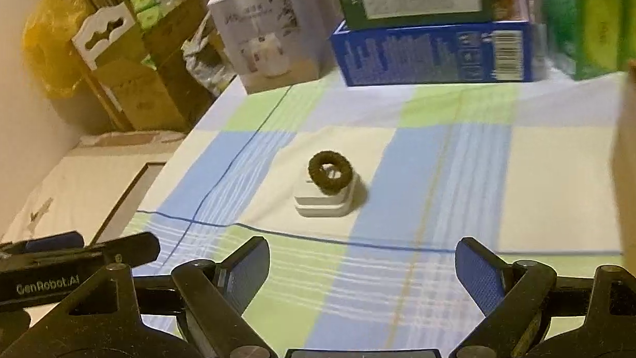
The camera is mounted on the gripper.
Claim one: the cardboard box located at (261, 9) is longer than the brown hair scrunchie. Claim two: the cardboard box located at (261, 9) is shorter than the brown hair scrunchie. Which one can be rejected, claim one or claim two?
Claim two
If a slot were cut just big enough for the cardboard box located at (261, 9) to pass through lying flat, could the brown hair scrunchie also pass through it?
Yes
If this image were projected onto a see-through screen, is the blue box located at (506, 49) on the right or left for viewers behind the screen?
Left
